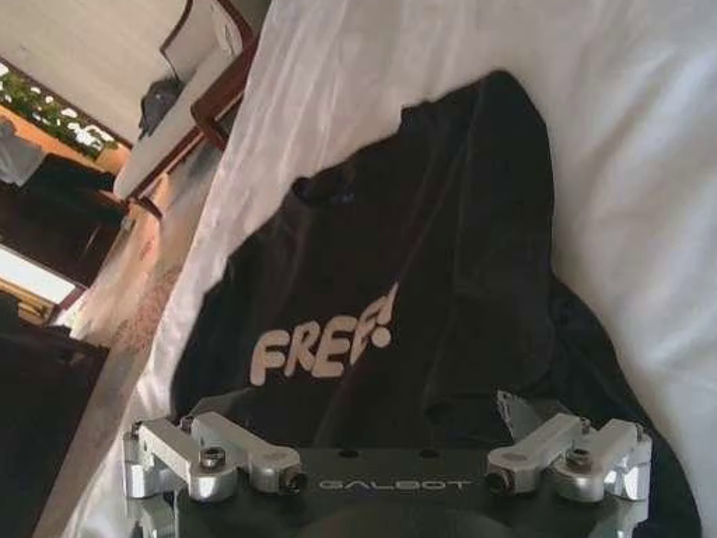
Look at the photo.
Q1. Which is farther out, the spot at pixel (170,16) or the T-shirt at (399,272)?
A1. The spot at pixel (170,16) is deeper.

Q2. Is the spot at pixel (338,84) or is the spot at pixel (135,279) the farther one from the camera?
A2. Looks like the spot at pixel (135,279).

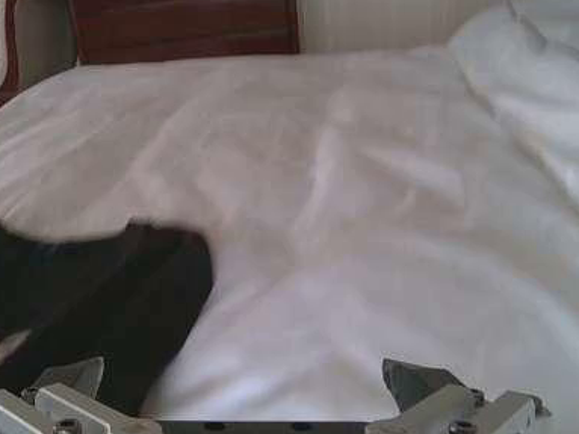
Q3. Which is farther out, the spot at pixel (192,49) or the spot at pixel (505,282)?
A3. The spot at pixel (192,49) is deeper.

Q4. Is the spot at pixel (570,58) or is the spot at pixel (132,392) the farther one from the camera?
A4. Looks like the spot at pixel (570,58).

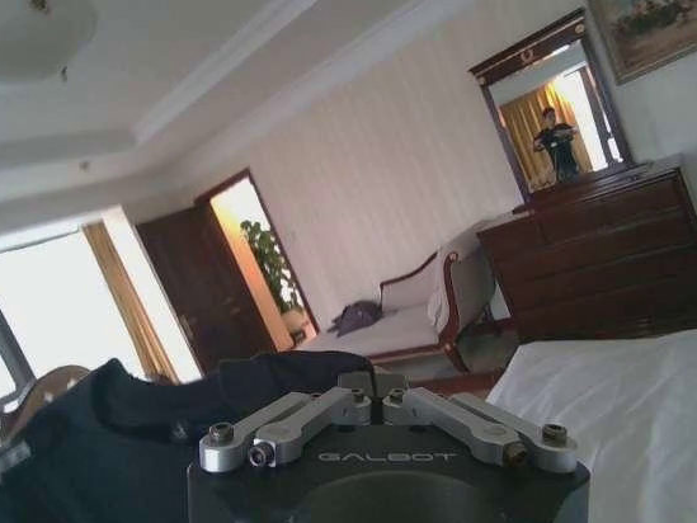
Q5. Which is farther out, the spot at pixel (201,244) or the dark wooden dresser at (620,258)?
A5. The spot at pixel (201,244) is deeper.

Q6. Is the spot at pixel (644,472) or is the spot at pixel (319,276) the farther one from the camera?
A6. Looks like the spot at pixel (319,276).

